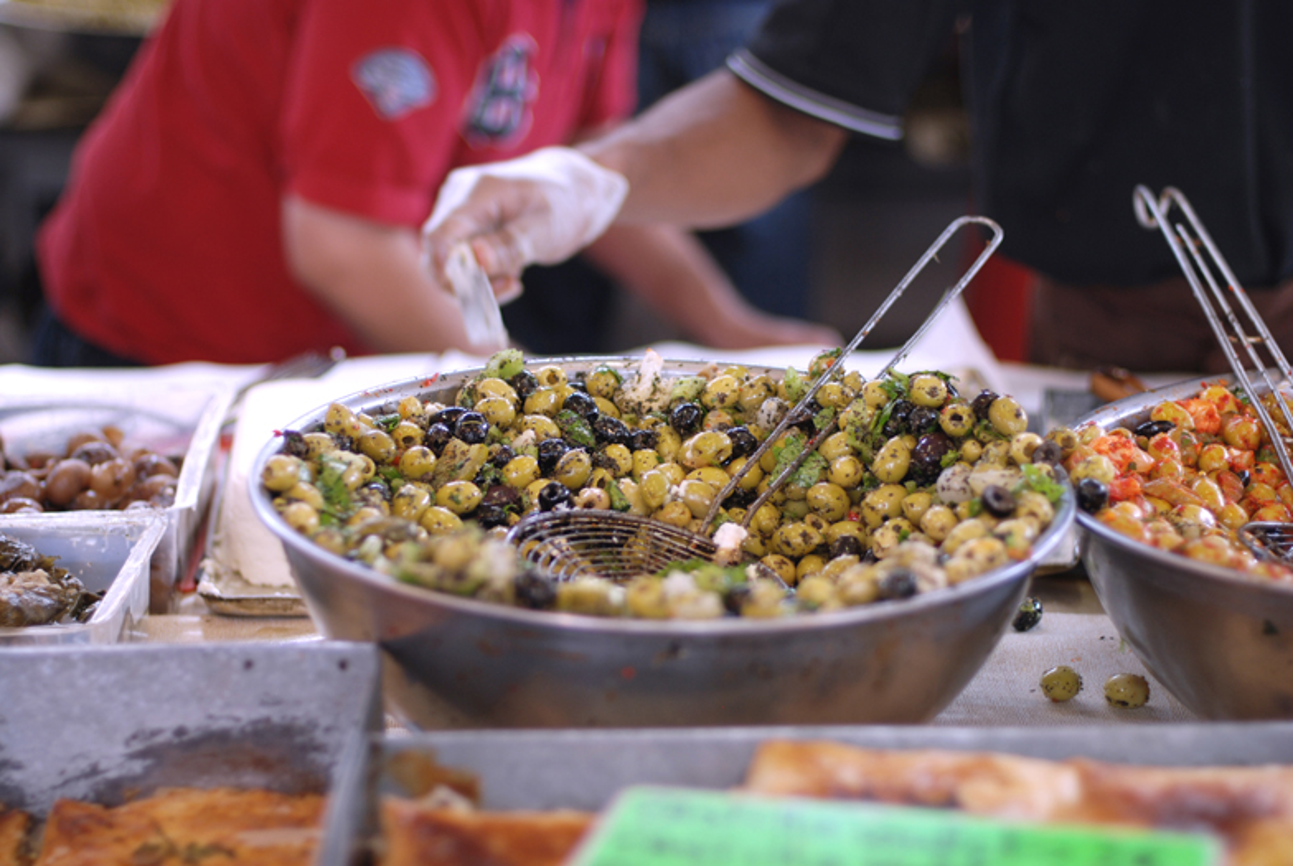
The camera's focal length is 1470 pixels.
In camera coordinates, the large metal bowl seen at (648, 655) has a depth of 0.712m.
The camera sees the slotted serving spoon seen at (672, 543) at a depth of 0.908m.
